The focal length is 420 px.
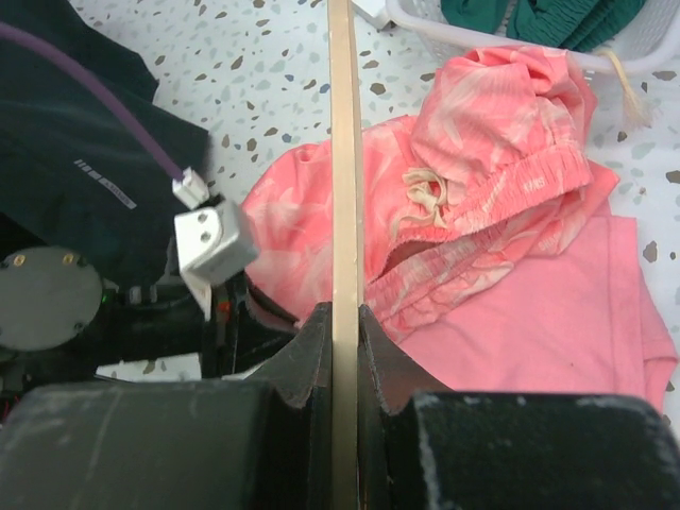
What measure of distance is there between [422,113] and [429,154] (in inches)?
1.56

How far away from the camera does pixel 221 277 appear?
27.6cm

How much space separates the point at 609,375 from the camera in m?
0.363

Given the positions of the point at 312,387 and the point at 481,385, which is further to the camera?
the point at 481,385

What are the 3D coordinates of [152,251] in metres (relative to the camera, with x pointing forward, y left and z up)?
(0.428, 0.202, 0.011)

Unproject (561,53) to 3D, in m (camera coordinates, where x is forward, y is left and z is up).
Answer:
(0.336, -0.173, 0.169)

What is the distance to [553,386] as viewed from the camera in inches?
14.75

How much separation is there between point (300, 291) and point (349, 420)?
1.122 feet

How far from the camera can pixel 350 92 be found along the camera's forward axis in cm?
11.9

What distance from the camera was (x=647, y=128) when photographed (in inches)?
16.59

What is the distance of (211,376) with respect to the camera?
31.8 cm

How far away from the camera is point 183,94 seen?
1.990 feet

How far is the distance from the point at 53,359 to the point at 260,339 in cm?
14.8

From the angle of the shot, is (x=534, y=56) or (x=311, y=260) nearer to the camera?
(x=534, y=56)

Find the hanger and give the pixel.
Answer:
(342, 159)

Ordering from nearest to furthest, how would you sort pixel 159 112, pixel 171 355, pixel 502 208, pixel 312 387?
pixel 312 387, pixel 171 355, pixel 502 208, pixel 159 112

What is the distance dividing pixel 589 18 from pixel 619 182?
16.8cm

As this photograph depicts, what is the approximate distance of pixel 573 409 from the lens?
3.2 centimetres
